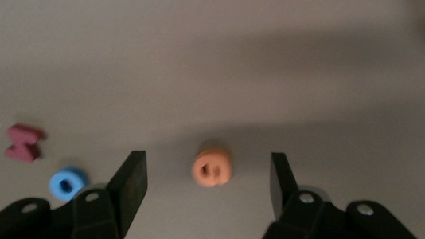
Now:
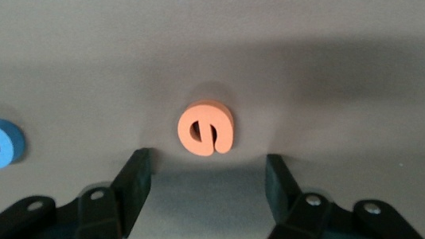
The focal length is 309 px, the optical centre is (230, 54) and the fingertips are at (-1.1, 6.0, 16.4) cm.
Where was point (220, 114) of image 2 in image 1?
[221, 158]
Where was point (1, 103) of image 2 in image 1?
[71, 156]
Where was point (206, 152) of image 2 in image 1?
[213, 185]
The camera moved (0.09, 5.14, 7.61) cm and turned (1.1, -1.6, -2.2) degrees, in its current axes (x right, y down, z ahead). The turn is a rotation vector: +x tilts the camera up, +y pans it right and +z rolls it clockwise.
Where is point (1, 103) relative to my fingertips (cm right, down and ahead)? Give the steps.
In image 1: (71, 156)
Lens distortion: small
Corrected for the turn = (71, 156) rotated by (-1.1, 1.6, 2.2) degrees = (77, 155)
Parallax in x = 77 - 1 = 76 px
Pixels from centre = 77 - 230 = -153 px
Depth = (focal length * move right - pixels from centre * move ahead) / parallax = (309 * 0.09 - (-153) * 7.61) / 76 = (27.81 - (-1164.33)) / 76 = 1192.14 / 76 = 15.7 cm
Right of the camera: about -11.8 cm
Down from the camera: about 2.5 cm
Offset = (right, down, depth) - fingertips = (-11.8, 2.5, 15.7) - (-1.1, 6.0, 16.4) = (-10.7, -3.5, -0.7) cm
Between the fingers? no
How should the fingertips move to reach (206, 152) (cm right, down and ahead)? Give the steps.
In image 1: (213, 185)
Lens distortion: small
Corrected for the turn = (213, 185) rotated by (-1.1, 1.6, 2.2) degrees = (216, 191)
Parallax in y = 191 - 152 = 39 px
Pixels from centre = 191 - 54 = 137 px
Depth = (focal length * move down - pixels from centre * move ahead) / parallax = (309 * 5.14 - 137 * 7.61) / 39 = (1588.26 - 1042.57) / 39 = 545.69 / 39 = 14.0 cm
Right of the camera = (x - centre x) * depth / focal length = (206 - 230) * 14.0 / 309 = -1.1 cm
Down from the camera = (y - centre y) * depth / focal length = (152 - 54) * 14.0 / 309 = 4.4 cm
Offset = (right, down, depth) - fingertips = (-1.1, 4.4, 14.0) - (-1.1, 6.0, 16.4) = (0.0, -1.6, -2.4) cm
Between the fingers? maybe
